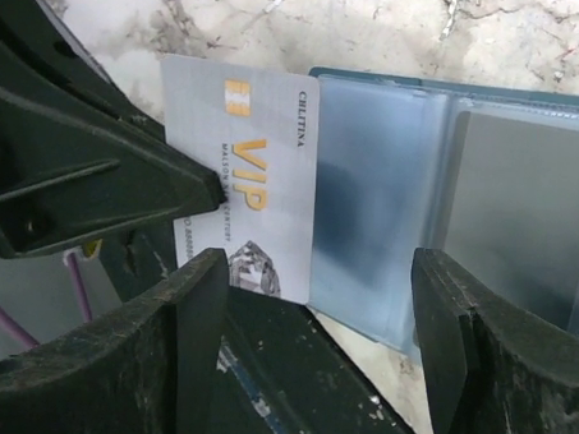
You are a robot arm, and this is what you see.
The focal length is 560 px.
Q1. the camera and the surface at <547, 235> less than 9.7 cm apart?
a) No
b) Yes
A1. a

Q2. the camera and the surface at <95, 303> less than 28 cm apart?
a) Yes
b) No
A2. b

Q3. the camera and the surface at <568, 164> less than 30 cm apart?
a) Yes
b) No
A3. a

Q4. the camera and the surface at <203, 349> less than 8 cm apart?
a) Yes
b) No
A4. b

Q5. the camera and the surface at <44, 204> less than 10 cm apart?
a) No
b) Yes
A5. a

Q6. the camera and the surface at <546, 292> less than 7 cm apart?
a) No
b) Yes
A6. a

